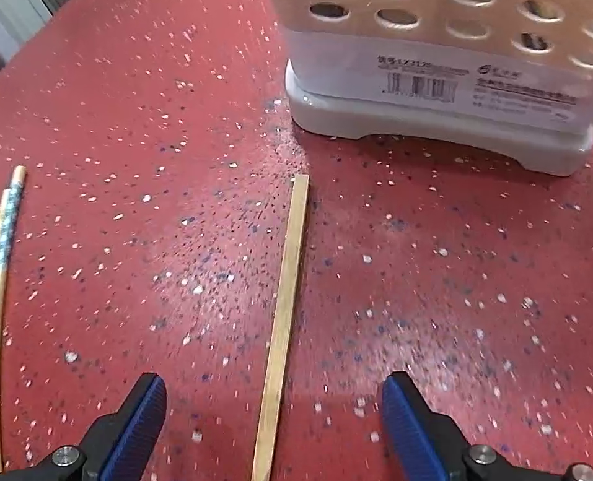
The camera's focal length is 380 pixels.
Input: Range to the spot at column 512, row 199?
Output: 5.8 in
Input: If I drew a straight line from the spot at column 164, row 205 to the spot at column 25, row 220, how long would it be?
Output: 4.1 in
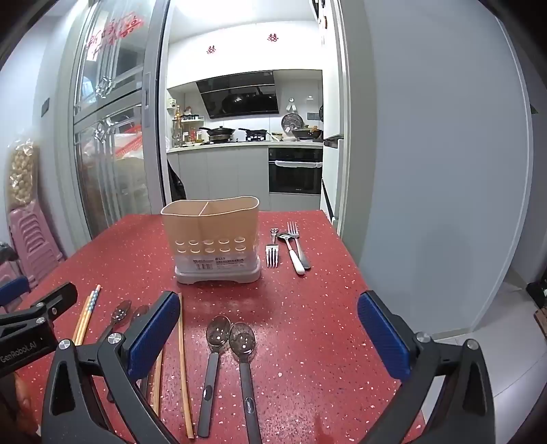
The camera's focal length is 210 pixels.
Input: Range to the spot at column 248, row 140?
Output: 83.8 in
Input: If I drew a straight line from the spot at column 366, row 244 to the spot at column 328, row 312, how long would it be?
Output: 13.5 in
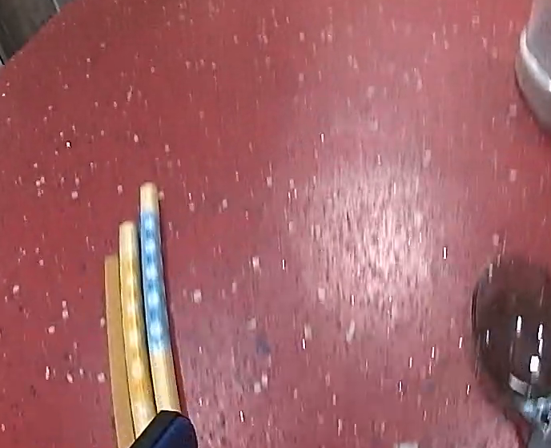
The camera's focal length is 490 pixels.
Input: Range to the spot at column 26, row 213?
Output: 9.1 in
Input: If I drew a straight line from the spot at column 382, row 219 to the spot at column 26, row 213, how long would it be?
Output: 6.9 in
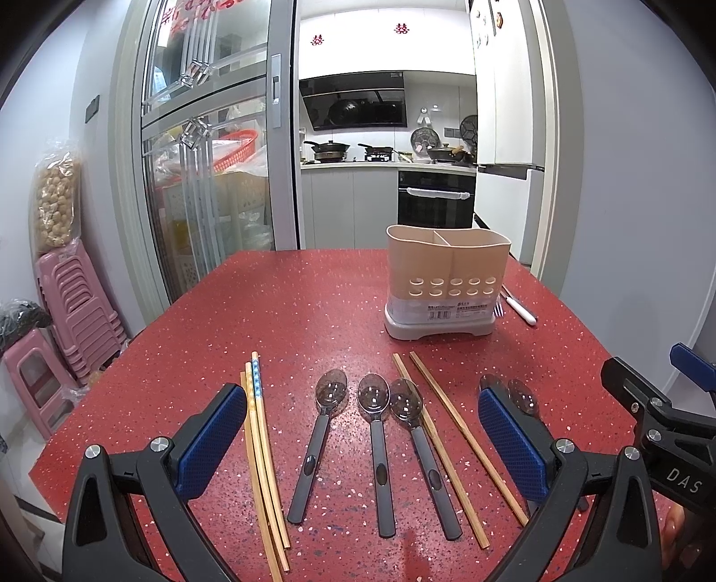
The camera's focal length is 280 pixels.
Input: Range to the spot at column 300, row 528?
Output: 5.8 in
Input: If I drew a straight line from the spot at column 593, row 362 to the spot at column 489, row 160, how long would it be?
Output: 40.6 in
